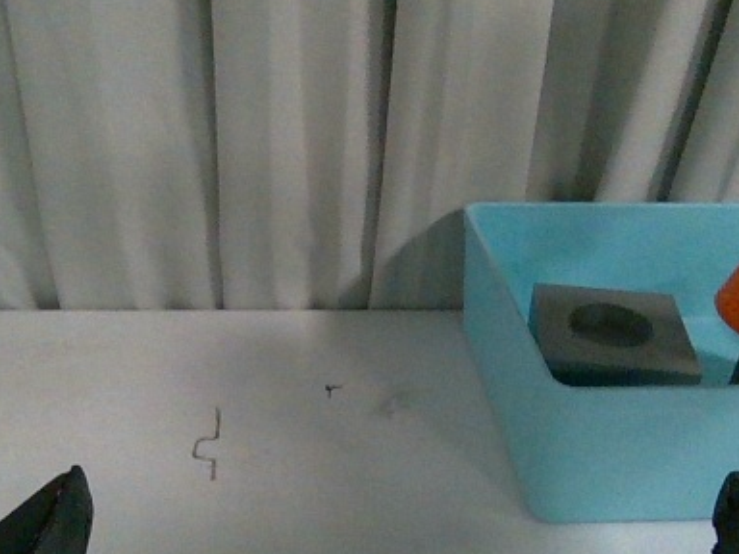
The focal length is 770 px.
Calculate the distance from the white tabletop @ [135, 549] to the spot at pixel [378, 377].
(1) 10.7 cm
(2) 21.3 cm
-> 2
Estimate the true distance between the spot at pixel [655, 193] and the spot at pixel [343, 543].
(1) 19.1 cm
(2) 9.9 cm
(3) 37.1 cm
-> 3
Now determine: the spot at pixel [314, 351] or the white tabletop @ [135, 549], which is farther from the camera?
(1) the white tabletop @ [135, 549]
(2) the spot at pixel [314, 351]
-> 2
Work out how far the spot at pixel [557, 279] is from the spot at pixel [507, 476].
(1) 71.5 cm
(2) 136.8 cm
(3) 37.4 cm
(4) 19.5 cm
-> 4
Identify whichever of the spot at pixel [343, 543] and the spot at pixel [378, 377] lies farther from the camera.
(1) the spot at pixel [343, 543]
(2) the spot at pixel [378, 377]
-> 2
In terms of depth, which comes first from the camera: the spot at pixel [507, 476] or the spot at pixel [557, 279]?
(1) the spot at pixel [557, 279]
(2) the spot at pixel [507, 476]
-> 2
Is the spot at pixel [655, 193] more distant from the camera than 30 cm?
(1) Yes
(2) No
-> 1
